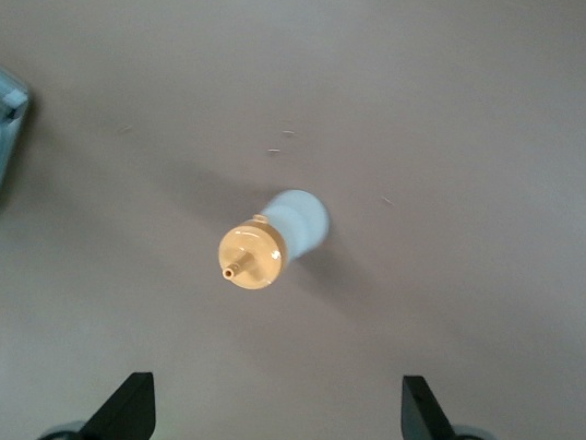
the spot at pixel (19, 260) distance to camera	0.608 metres.
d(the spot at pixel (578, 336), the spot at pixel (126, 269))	0.540 metres.
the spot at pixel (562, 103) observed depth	0.391 metres.
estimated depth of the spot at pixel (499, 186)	0.419 metres.
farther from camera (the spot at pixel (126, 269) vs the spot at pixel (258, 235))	The spot at pixel (126, 269).
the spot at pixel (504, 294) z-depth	0.438 metres.
